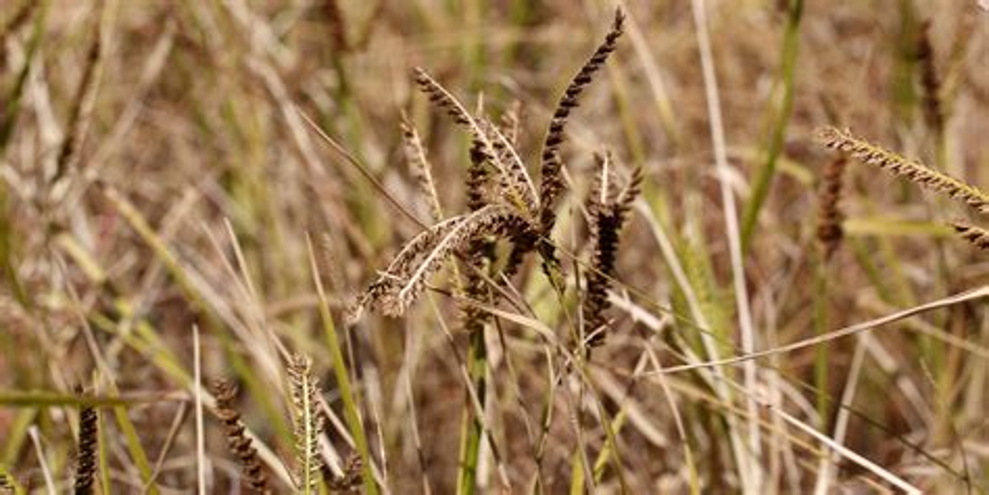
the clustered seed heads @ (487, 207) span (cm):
11.0
